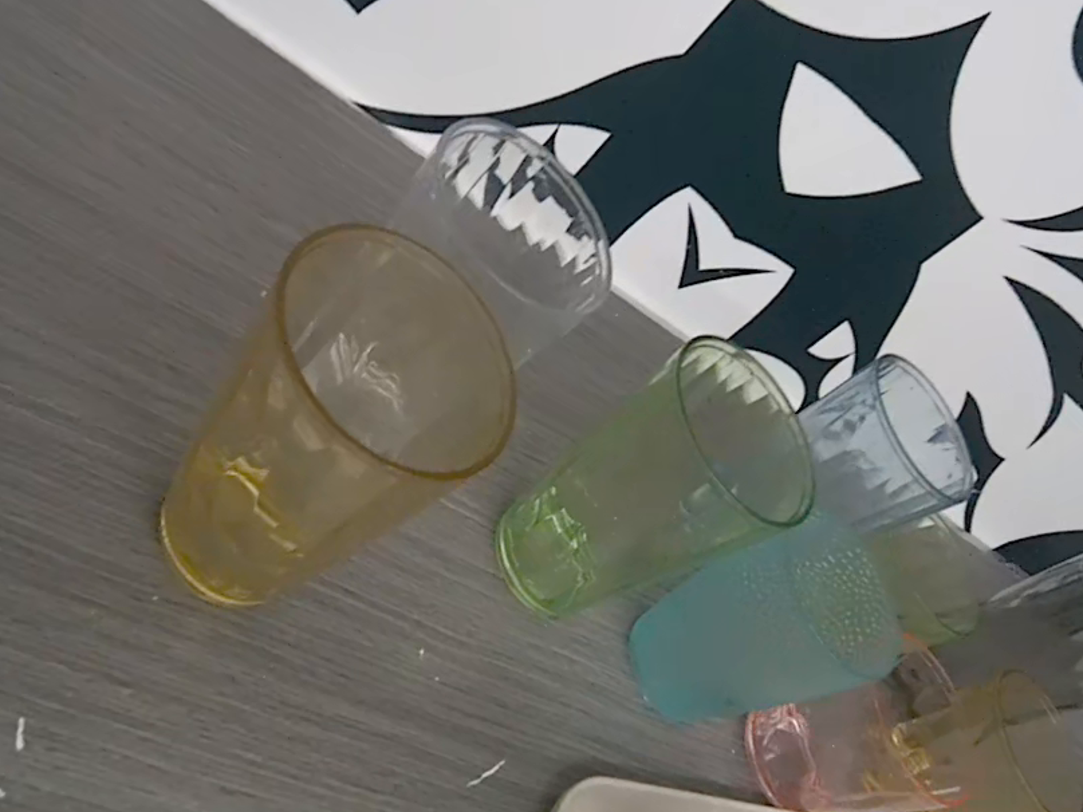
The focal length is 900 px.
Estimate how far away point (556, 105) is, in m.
0.542
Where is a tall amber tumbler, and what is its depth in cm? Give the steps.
Pixel: (263, 501)
Edges: (229, 379), (447, 489)
Size in pixels = √((447 - 229)² + (489 - 379)²) = 244 px
True size ≈ 7.5 cm
Depth = focal length × true size / size in pixels = 900 × 7.5 / 244 = 27.7 cm
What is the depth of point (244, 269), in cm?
42.6
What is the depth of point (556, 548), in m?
0.415
